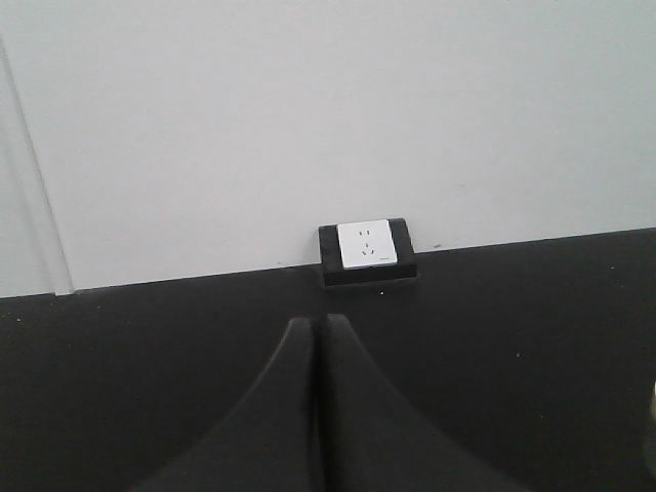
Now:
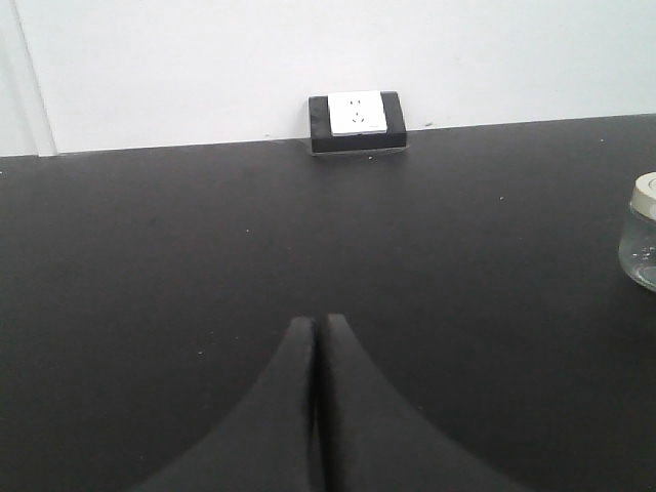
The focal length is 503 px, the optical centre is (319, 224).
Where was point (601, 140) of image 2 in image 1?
[611, 268]
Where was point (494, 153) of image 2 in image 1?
[505, 286]
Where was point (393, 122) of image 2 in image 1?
[402, 252]
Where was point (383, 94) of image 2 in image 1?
[391, 222]
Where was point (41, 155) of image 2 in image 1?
[58, 294]
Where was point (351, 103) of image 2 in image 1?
[360, 233]
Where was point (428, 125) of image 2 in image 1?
[437, 247]
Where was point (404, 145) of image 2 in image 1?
[414, 275]
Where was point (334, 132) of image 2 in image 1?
[345, 265]
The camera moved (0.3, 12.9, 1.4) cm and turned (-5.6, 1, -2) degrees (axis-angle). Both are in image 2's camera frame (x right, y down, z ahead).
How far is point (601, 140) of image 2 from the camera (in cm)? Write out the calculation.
Match in image 1: (611, 268)
Lens distortion: small
Without the rotation = (611, 268) rotated by (5.6, -1, 2) degrees = (597, 228)
Disparity in y = 228 - 140 = 88 px
Pixels from centre = 228 - 224 = 4 px
Depth = (focal length * move down - pixels from centre * move ahead) / disparity = (503 * 12.9 - 4 * 1.4) / 88 = (6488.7 - 5.6) / 88 = 6483.1 / 88 = 73.7 cm
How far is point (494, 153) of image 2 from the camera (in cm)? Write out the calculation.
Match in image 1: (505, 286)
Lens distortion: small
Without the rotation = (505, 286) rotated by (5.6, -1, 2) degrees = (492, 243)
Disparity in y = 243 - 153 = 90 px
Pixels from centre = 243 - 224 = 19 px
Depth = (focal length * move down - pixels from centre * move ahead) / disparity = (503 * 12.9 - 19 * 1.4) / 90 = (6488.7 - 26.6) / 90 = 6462.1 / 90 = 71.8 cm
